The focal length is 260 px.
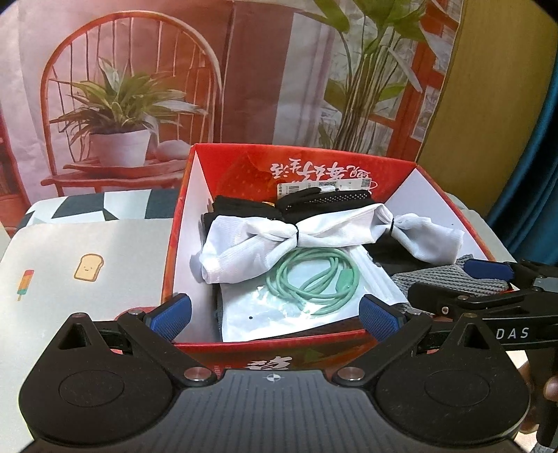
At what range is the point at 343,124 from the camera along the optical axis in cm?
52.9

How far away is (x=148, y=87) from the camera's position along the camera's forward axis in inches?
15.53

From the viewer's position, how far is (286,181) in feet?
1.056

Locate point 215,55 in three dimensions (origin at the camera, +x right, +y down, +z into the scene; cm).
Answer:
(-10.6, -32.4, 38.2)

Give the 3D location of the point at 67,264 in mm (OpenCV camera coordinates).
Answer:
(-287, 41, 278)

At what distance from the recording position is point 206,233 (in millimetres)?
248

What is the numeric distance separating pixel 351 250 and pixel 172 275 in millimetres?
174

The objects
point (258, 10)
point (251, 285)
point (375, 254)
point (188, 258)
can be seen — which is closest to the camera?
point (188, 258)

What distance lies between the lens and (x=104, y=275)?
280mm

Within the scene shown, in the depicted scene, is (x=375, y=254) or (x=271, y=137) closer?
(x=375, y=254)

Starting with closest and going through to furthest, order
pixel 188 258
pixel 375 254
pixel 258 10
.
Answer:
pixel 188 258
pixel 375 254
pixel 258 10

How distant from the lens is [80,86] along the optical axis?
0.341m

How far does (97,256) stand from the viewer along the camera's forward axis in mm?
299

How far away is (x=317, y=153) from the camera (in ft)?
0.990

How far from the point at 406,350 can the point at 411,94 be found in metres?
0.616

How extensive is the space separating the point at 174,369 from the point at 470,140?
2.472 ft

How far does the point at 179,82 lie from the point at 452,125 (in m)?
0.645

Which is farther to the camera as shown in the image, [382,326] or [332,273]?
[332,273]

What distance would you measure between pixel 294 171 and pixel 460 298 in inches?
9.30

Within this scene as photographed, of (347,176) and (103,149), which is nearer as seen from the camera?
(347,176)

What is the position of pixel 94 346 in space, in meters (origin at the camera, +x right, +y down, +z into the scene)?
(-0.056, 0.035, 0.061)

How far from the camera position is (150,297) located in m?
0.273

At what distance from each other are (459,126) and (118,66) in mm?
782
